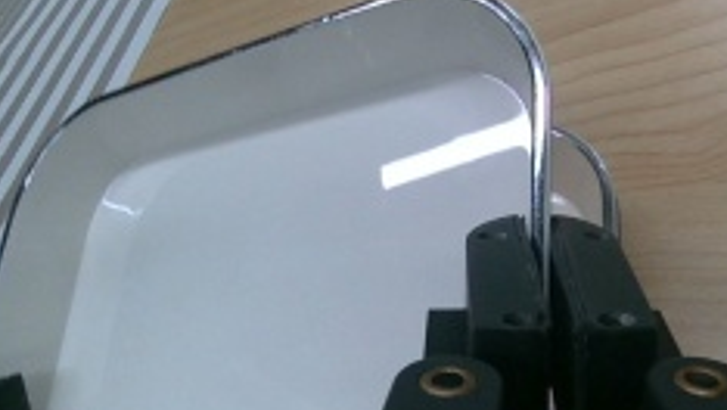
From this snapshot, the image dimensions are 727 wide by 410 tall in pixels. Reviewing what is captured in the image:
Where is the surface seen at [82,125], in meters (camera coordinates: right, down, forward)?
(-0.073, -0.021, 0.195)

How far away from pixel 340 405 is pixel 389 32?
0.080 meters

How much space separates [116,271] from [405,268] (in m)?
0.093

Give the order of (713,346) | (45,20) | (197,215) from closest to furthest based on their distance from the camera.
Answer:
1. (713,346)
2. (197,215)
3. (45,20)

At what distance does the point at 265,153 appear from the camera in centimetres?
18.4

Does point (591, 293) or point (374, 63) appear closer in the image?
point (591, 293)

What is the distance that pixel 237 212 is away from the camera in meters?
0.181

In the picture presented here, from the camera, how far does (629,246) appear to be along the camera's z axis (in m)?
0.160

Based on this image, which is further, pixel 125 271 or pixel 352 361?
pixel 125 271

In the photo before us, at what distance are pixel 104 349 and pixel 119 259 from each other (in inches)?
0.96

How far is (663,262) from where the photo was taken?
0.502 feet

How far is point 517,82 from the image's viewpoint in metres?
0.134

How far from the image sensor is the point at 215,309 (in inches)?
6.84

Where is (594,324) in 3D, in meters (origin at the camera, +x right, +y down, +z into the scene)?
(0.024, 0.013, 0.068)

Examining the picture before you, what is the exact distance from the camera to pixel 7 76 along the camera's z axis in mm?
434

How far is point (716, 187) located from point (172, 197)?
0.471 ft

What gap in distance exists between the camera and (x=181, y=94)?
0.187 metres

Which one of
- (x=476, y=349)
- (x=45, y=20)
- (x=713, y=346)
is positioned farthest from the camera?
(x=45, y=20)

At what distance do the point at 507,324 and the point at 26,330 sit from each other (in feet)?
0.495

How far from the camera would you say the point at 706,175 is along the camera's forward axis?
160 millimetres

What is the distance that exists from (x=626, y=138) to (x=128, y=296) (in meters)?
0.141

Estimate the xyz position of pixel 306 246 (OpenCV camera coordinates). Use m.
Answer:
(-0.013, 0.010, 0.164)

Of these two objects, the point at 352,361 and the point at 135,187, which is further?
the point at 135,187
